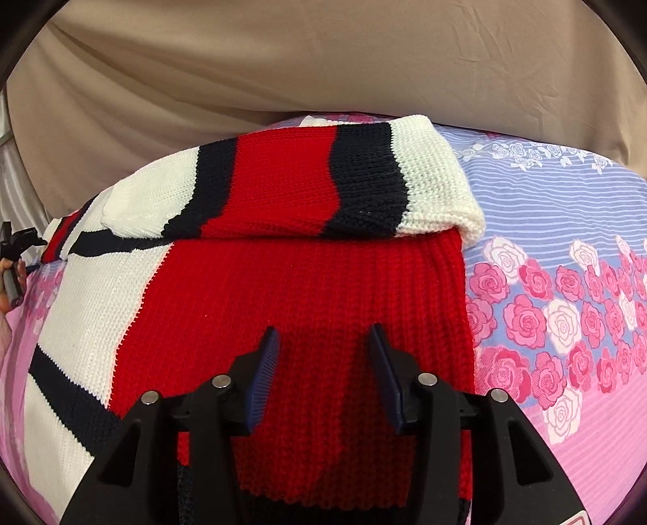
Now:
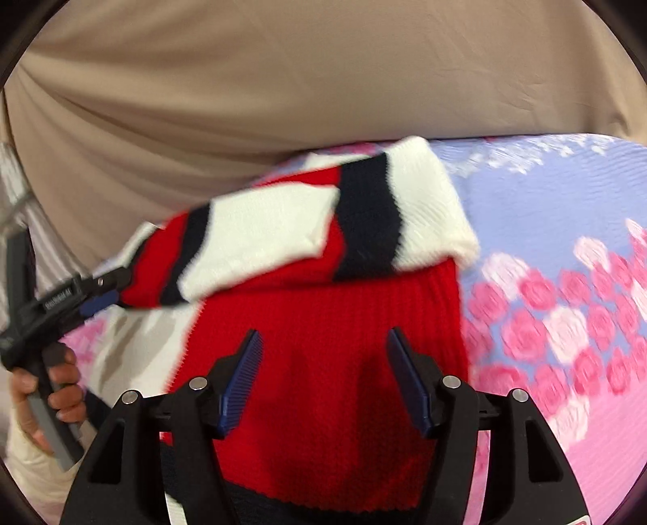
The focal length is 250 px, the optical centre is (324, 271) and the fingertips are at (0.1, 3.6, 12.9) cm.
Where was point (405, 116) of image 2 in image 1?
[411, 95]
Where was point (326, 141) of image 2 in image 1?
[324, 106]
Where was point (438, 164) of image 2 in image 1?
[444, 142]
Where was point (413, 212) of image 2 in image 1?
[418, 179]
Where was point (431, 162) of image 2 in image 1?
[437, 139]
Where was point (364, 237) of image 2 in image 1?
[364, 196]
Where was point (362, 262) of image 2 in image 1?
[360, 220]
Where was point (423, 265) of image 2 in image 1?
[426, 231]
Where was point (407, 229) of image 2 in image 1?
[411, 195]
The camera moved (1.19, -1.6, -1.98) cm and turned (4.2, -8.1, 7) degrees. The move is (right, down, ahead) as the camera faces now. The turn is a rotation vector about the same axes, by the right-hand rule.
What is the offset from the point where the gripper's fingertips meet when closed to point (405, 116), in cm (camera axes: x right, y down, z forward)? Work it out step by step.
Same point in image 1: (411, 95)
Lens distortion: noticeable, but triangulation still works here
With the camera's turn undone = (411, 95) rotated by (-4.2, 8.1, -7) degrees = (426, 101)
Disparity in x = 426 - 405 = 21 px
Pixels from centre = 426 - 324 = 102 px
Depth = (focal length · move right - pixels from centre · move ahead) / disparity = (250 · 1.19 - 102 · (-1.98)) / 21 = (297.5 - (-201.96)) / 21 = 499.46 / 21 = 23.8 cm
Right of the camera ≈ 9.4 cm
Down from the camera ≈ -18.1 cm
Offset = (right, down, depth) - fingertips = (9.4, -18.1, 23.8) - (0.1, 3.6, 12.9) = (9.3, -21.7, 10.9) cm
Is that point where the fingertips would close? no
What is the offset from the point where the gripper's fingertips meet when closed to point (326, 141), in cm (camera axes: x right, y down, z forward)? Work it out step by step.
Same point in image 1: (324, 106)
Lens distortion: too large to triangulate
Depth ≈ 29.4 cm
Right of the camera ≈ 0.2 cm
Down from the camera ≈ -17.0 cm
Offset = (right, down, depth) - fingertips = (0.2, -17.0, 29.4) - (0.1, 3.6, 12.9) = (0.1, -20.6, 16.5) cm
Is that point where the fingertips would close? no
